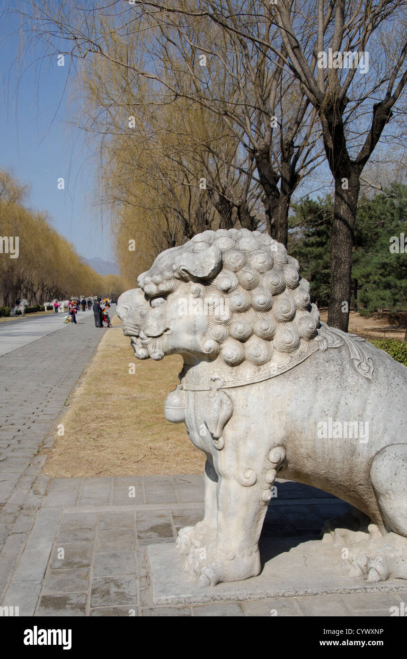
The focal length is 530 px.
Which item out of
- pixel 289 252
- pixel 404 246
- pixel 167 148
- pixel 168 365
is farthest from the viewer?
pixel 289 252

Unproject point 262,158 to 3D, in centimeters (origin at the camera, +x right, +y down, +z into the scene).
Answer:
(85, -245, 766)

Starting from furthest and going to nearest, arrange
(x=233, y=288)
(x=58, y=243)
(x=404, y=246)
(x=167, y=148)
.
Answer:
(x=58, y=243) → (x=404, y=246) → (x=167, y=148) → (x=233, y=288)

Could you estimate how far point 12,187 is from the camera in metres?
36.2

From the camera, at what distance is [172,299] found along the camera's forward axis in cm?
258

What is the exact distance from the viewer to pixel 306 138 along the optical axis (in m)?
7.53

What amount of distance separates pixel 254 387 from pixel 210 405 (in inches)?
8.7

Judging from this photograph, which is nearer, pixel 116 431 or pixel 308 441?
pixel 308 441

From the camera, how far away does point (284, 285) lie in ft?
8.25

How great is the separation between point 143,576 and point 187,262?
5.66 ft

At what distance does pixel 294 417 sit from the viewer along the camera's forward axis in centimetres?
248

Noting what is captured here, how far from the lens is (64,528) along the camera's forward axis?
141 inches

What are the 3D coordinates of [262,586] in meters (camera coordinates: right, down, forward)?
(0.29, 1.25, 2.60)

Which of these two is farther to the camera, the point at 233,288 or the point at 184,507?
the point at 184,507

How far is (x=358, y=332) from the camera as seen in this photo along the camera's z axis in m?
20.9

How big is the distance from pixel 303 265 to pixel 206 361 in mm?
24300

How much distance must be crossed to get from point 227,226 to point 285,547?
854 cm

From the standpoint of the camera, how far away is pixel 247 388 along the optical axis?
2504mm

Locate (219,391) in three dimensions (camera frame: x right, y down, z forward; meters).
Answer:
(0.08, 0.29, 2.52)

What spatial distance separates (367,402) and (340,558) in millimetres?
943

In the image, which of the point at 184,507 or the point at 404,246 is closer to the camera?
the point at 184,507

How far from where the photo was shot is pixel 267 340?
8.19ft

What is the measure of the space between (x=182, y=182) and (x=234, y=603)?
9.98m
